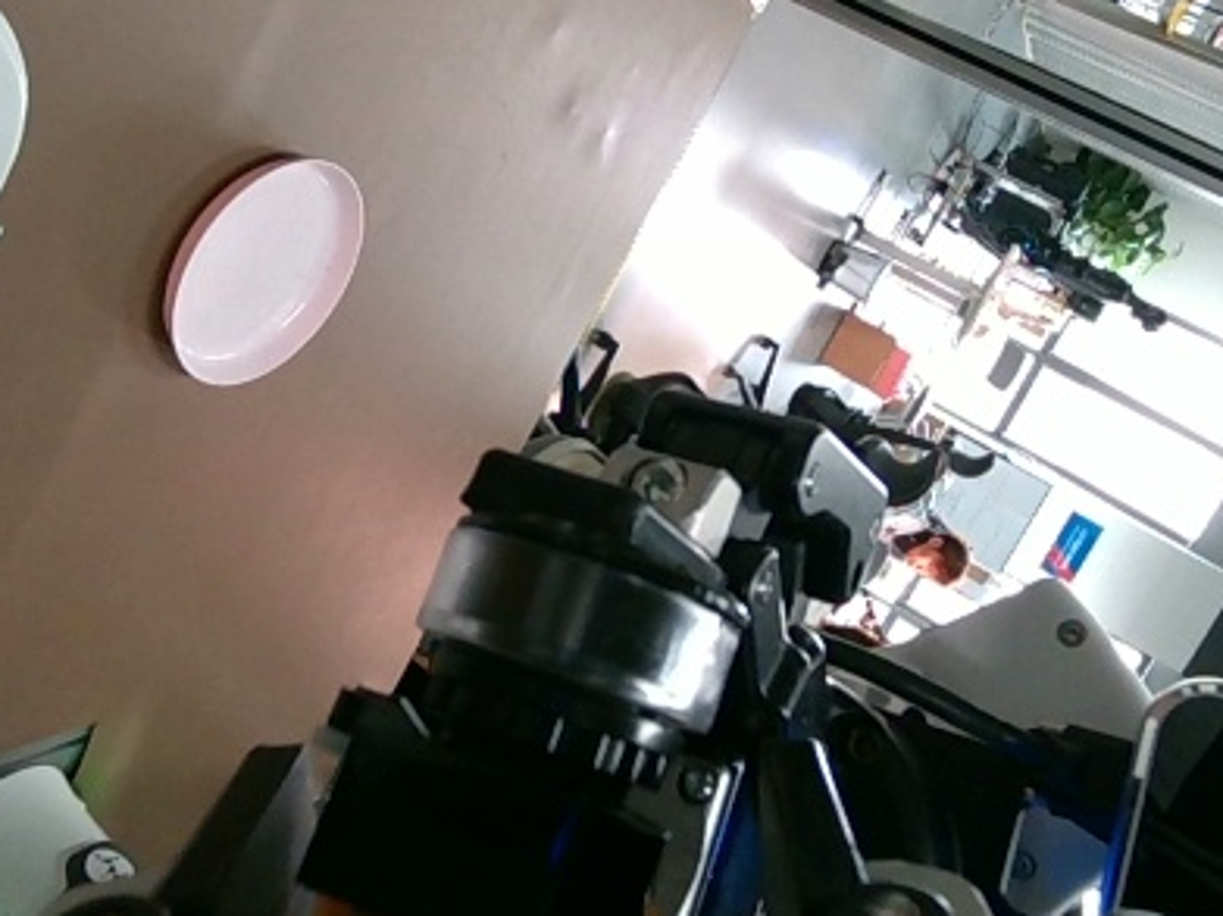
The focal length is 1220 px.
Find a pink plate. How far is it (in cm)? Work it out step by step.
Location: (264, 267)
Edge pixels: (191, 375), (331, 164)
Apparent size = √((331 - 191)² + (375 - 164)²) = 253 px
Real size ≈ 18.3 cm
Depth = focal length · real size / apparent size = 1220 · 18.3 / 253 = 88.2 cm
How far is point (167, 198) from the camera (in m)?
0.78
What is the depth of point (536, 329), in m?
1.41
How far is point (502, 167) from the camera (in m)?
1.14
